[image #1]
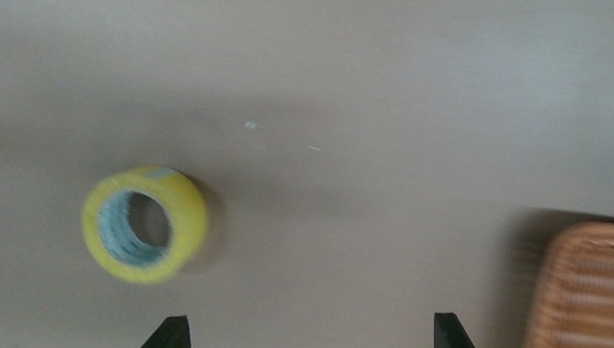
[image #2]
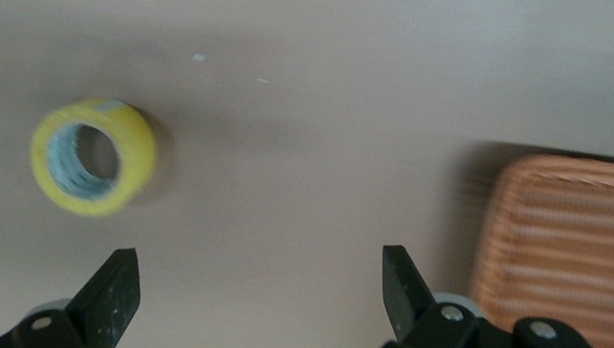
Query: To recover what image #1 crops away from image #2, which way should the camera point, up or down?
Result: down
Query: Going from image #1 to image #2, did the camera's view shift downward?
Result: yes
